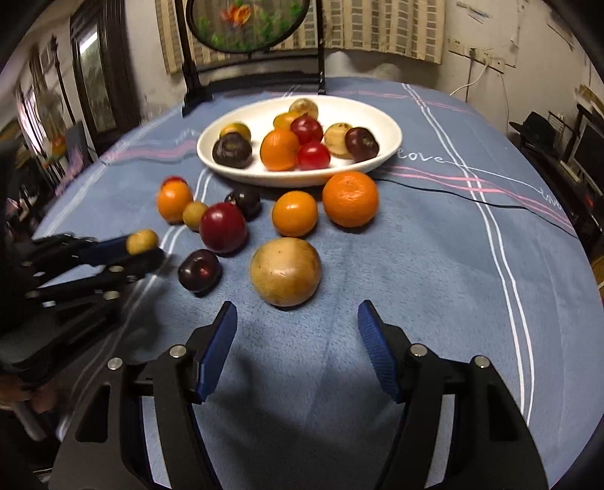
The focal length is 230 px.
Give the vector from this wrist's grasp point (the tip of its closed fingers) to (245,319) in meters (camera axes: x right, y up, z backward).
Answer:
(-0.036, -0.011, -0.013)

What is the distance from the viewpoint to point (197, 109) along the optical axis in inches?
18.76

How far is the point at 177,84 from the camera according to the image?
3.404ft

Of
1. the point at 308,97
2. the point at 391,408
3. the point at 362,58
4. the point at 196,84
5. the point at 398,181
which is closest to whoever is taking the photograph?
the point at 391,408

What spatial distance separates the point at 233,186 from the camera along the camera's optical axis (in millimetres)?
226

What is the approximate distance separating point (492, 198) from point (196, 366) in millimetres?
302

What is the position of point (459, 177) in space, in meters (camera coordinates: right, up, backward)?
(0.190, 0.081, -0.218)

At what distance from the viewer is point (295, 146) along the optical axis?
215 millimetres

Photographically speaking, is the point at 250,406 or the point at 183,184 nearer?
the point at 250,406

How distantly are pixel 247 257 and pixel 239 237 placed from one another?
0.017m

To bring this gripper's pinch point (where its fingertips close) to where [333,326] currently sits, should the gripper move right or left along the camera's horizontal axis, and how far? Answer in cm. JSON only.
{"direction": "right", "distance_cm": 2.0}

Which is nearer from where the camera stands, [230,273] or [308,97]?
[230,273]

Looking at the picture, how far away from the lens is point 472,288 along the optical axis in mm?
139

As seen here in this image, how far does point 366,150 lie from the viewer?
0.214m

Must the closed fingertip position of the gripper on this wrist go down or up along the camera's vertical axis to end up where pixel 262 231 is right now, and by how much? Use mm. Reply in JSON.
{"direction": "up", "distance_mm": 49}

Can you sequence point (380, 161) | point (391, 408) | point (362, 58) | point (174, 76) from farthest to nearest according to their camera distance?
point (174, 76), point (362, 58), point (380, 161), point (391, 408)

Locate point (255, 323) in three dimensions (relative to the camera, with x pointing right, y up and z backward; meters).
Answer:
(-0.028, -0.049, -0.139)

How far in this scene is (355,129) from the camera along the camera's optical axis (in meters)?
0.214

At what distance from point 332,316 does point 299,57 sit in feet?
1.811

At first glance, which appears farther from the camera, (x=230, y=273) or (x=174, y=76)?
(x=174, y=76)

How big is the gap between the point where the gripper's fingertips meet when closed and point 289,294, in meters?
0.011

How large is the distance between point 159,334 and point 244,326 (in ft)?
0.218

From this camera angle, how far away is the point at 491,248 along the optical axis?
6.25 inches

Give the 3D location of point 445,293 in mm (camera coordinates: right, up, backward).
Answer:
(104, -34, -140)

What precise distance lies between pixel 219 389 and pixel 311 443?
6.1 centimetres

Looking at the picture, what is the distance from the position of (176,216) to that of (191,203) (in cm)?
2.1

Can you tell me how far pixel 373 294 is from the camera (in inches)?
5.77
